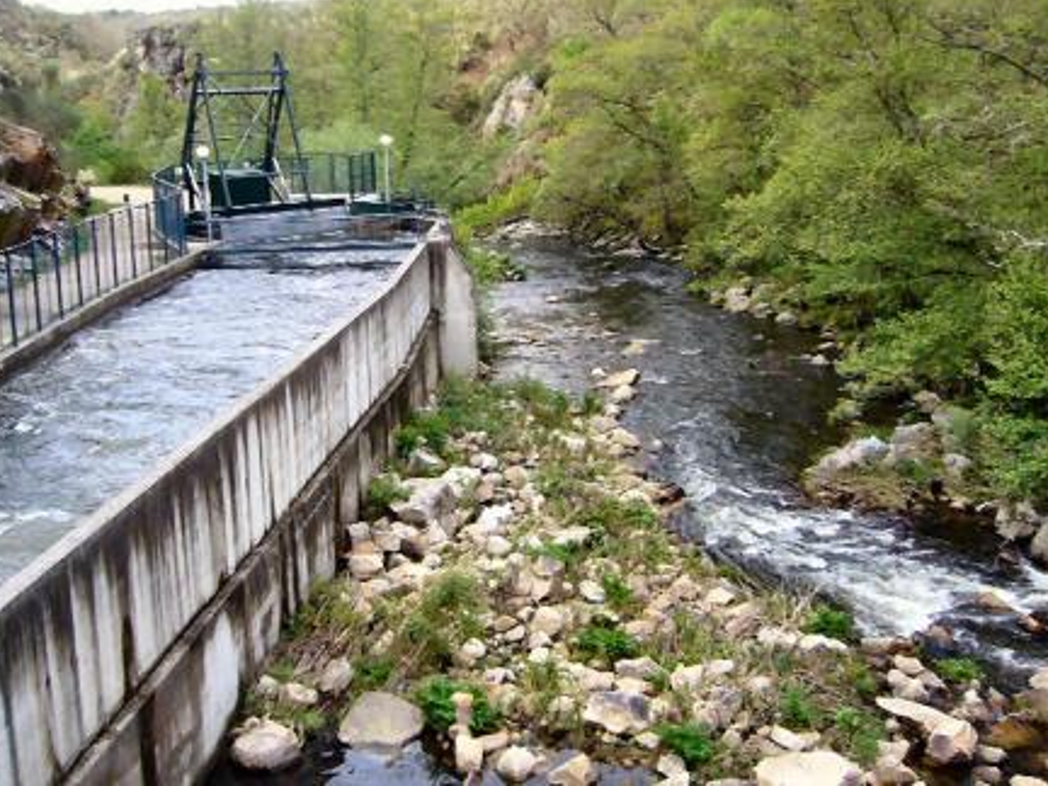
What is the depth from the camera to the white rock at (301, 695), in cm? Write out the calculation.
Edge pixels: (279, 689), (318, 697)
Physical size across the view ~ 34.9 cm
Size in pixels = sqrt((318 - 279)**2 + (697 - 689)**2) = 40 px
Focal length ~ 1120 px
Distance = focal length * physical size / size in pixels = 1120 * 34.9 / 40 = 977.2 cm
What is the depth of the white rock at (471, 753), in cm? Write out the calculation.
Edge pixels: (469, 734), (469, 773)
Physical size across the view ~ 32.0 cm
Size in pixels = 773 - 734 = 39 px
Distance = focal length * physical size / size in pixels = 1120 * 32.0 / 39 = 919.0 cm
